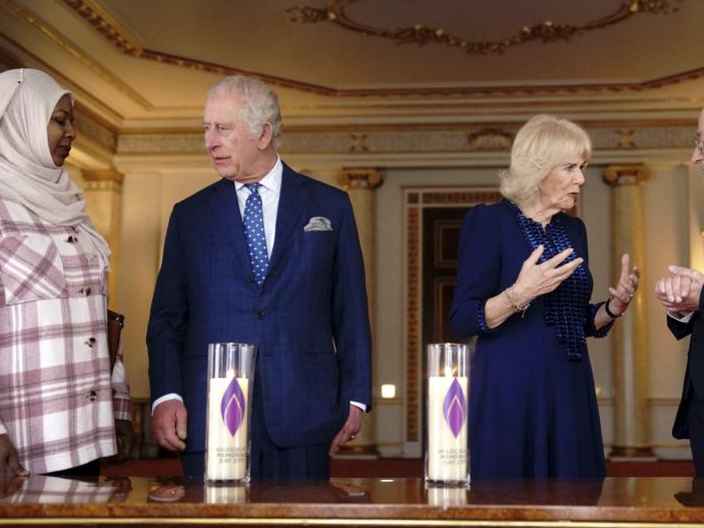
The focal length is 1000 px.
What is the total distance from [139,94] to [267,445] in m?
7.36

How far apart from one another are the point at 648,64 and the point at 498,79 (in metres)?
1.30

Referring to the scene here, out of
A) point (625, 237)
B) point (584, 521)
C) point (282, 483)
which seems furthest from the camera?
point (625, 237)

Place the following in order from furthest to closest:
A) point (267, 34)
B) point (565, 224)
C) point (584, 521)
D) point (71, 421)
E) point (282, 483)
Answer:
point (267, 34) → point (565, 224) → point (71, 421) → point (282, 483) → point (584, 521)

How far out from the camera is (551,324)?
2.60 m

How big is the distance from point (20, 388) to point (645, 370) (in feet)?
26.3

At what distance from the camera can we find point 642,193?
962 centimetres

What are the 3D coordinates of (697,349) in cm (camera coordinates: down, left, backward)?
(20, -82, -235)

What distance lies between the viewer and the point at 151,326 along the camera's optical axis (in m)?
2.49

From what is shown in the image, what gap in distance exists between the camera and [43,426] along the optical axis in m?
2.25

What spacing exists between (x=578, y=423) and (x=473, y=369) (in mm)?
330

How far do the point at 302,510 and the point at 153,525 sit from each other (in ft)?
0.71

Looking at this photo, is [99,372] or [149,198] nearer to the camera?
[99,372]

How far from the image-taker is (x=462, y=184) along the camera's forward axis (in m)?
9.90

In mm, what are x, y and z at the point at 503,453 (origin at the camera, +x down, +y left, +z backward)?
(480, -384, -2544)

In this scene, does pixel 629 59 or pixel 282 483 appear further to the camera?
pixel 629 59

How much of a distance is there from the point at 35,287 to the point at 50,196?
232 millimetres

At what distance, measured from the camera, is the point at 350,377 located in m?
2.55

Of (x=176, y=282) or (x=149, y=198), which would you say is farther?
(x=149, y=198)

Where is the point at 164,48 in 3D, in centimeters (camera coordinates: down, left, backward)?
(-170, 148, -796)

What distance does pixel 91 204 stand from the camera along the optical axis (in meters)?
10.1

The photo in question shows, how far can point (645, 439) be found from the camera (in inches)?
368

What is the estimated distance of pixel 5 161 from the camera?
2336 mm
